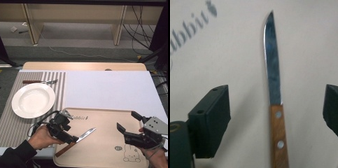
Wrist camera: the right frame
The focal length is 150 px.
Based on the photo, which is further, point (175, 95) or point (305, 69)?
point (305, 69)

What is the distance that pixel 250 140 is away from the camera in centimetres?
14.6

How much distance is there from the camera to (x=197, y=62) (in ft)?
0.50

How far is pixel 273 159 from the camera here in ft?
0.47

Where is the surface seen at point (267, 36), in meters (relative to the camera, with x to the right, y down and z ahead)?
(0.016, -0.054, 0.171)

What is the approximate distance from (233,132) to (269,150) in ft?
0.13

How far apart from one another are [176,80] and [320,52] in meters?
0.16

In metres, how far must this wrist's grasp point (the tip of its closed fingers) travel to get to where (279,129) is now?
0.05

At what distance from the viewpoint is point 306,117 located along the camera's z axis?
0.530 feet

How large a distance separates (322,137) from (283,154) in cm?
5.1

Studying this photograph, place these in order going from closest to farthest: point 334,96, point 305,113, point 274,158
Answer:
1. point 334,96
2. point 274,158
3. point 305,113

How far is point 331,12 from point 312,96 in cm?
12.4

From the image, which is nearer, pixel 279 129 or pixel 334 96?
pixel 334 96

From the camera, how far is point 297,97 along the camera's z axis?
16.5cm

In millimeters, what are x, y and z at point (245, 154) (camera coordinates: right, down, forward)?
(-7, 66, 143)

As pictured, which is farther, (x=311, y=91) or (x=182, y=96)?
(x=311, y=91)

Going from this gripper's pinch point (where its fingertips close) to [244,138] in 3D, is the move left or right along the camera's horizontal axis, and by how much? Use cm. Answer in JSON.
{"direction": "left", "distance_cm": 2.7}

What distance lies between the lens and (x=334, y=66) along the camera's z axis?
18.2cm

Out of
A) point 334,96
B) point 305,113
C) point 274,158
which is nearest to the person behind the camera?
point 334,96

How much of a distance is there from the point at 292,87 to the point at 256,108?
4.7 cm

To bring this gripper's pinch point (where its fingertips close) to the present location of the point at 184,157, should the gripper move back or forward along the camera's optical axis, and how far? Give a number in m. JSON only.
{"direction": "back", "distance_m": 0.062}

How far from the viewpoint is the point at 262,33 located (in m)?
0.17

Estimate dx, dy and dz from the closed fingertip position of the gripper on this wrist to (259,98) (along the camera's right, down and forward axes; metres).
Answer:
(-0.012, 0.008, 0.044)

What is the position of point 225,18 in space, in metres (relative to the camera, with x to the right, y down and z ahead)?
(-0.031, -0.072, 0.169)

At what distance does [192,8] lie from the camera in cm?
16.4

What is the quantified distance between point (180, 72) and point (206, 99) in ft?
0.27

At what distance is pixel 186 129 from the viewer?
0.07m
